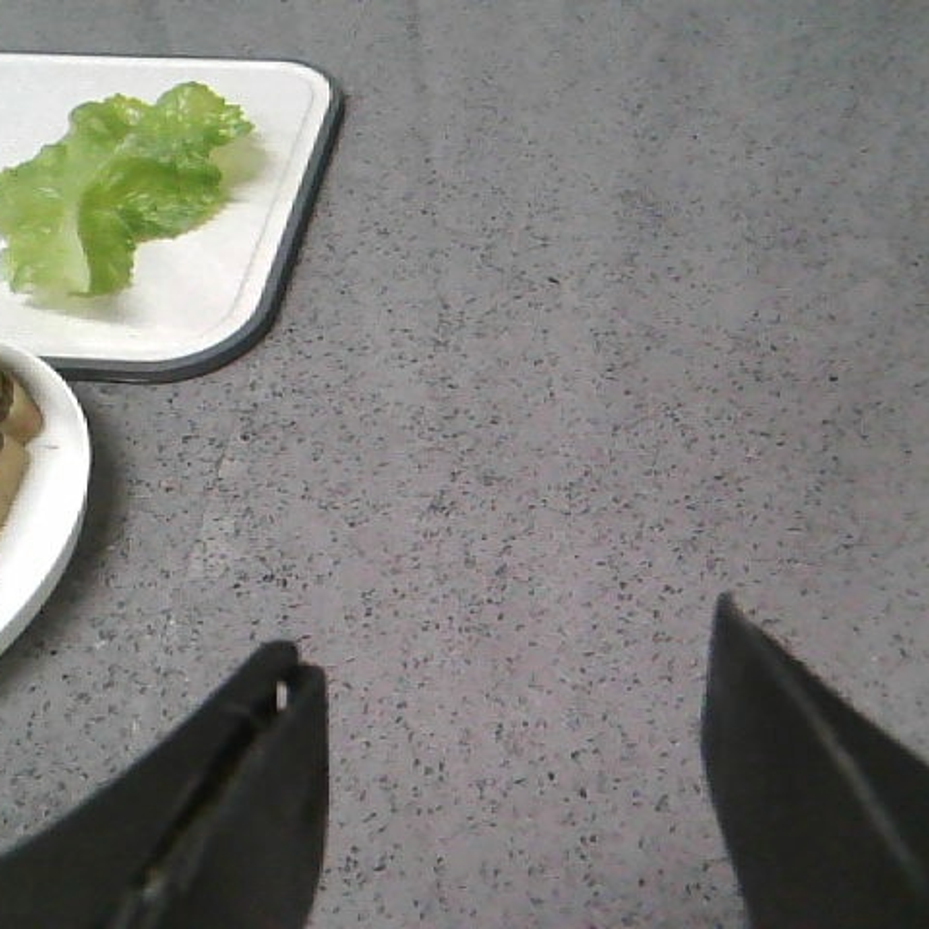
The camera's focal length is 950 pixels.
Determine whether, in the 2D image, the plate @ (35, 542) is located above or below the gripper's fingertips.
above
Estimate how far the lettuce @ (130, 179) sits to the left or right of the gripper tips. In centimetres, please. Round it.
17 cm left
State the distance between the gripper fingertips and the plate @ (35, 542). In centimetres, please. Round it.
27 cm
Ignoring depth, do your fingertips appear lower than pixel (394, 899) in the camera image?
no
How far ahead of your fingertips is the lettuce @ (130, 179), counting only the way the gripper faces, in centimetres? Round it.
35 cm
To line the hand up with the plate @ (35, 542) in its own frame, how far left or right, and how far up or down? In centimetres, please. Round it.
16 cm left and 8 cm down
